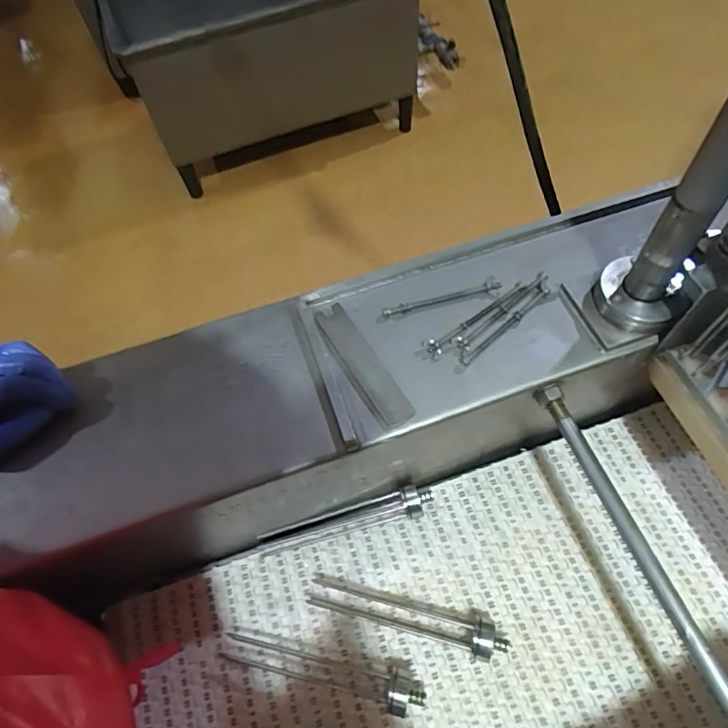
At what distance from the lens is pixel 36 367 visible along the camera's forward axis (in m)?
0.473

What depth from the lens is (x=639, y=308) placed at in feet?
1.609

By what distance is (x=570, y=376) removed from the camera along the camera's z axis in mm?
491

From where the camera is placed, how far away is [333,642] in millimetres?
522

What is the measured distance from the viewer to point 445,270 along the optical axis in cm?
54.9

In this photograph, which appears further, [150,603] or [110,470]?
[150,603]

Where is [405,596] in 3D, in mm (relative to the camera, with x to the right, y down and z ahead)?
(43, 243, 542)

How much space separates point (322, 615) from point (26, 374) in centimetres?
36.8

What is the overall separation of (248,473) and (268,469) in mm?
17

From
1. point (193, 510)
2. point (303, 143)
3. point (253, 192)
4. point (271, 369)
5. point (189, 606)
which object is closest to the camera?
point (193, 510)

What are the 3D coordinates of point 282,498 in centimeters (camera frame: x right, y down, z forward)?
(-8.0, 13.0, 50.4)

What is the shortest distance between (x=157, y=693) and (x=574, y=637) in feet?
1.361

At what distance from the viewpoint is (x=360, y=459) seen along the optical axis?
47.4 centimetres

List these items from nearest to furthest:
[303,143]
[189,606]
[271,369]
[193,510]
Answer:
[193,510], [271,369], [189,606], [303,143]

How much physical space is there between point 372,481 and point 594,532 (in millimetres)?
245

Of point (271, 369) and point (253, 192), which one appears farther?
point (253, 192)

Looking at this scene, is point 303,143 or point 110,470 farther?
point 303,143

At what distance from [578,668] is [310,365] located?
39.0 centimetres

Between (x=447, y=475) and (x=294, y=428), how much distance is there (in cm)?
21.7

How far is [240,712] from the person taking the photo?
0.499m

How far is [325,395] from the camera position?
1.608ft

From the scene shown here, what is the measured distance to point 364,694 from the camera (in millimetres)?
499

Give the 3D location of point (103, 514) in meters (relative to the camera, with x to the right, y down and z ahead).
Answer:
(-0.227, 0.131, 0.451)
